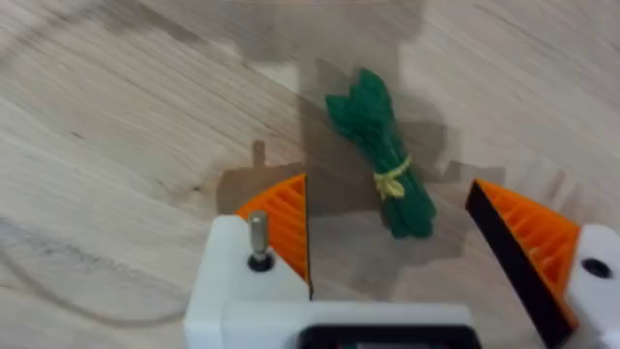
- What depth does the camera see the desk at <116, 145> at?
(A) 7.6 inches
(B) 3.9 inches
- A
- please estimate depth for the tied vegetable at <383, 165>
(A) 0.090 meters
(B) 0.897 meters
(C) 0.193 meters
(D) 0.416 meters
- C
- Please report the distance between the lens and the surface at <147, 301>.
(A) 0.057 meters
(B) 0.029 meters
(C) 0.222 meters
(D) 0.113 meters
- C
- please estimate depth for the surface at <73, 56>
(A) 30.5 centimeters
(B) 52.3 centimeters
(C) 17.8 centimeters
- C
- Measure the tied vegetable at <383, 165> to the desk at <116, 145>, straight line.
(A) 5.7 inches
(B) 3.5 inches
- A
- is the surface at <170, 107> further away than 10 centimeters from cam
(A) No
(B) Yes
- B
